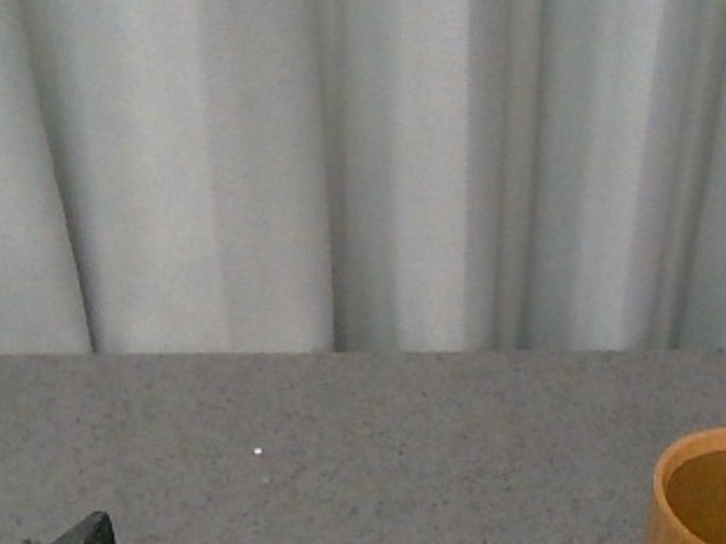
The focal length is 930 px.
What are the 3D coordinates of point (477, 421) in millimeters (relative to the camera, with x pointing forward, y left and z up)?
(583, -73, -95)

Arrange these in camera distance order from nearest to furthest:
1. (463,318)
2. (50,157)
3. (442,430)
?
1. (442,430)
2. (50,157)
3. (463,318)

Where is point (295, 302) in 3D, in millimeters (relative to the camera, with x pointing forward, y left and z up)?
(652, 47, -22)

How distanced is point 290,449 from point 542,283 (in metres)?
0.236

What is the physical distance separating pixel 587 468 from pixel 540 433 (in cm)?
4.2

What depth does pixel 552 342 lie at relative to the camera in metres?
0.693

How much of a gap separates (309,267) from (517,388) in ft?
0.539

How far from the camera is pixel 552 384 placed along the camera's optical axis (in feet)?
2.033

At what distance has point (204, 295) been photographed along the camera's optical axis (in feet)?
2.117

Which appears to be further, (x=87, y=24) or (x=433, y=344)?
(x=433, y=344)

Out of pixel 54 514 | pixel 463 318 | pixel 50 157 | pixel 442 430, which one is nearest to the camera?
pixel 54 514

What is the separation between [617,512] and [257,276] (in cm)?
28.1

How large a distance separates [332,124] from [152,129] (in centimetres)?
11.6

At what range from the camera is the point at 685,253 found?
694 millimetres

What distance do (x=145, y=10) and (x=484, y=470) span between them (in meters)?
0.335

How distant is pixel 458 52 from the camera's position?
1.852 feet

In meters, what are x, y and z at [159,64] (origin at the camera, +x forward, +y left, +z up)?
(0.571, 0.121, 0.124)

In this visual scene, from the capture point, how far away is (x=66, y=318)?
0.659 m

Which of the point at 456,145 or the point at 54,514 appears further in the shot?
the point at 456,145

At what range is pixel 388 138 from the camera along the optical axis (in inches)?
24.22

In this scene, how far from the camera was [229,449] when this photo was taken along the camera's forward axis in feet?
1.846

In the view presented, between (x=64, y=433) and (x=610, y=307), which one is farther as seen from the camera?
(x=610, y=307)

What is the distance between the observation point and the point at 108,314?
67.8cm
